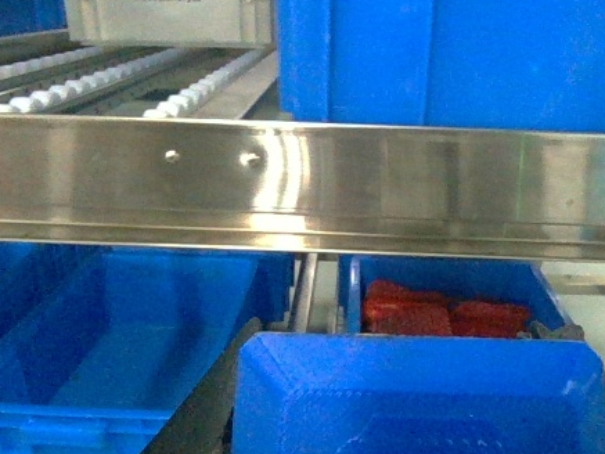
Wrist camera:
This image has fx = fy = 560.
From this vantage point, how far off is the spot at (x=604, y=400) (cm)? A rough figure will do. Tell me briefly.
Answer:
Roughly 6 centimeters from the viewpoint.
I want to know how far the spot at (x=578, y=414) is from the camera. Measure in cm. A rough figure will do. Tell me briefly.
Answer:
I'd estimate 6 centimeters.
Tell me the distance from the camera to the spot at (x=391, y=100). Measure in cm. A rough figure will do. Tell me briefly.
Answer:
Around 38 centimeters.
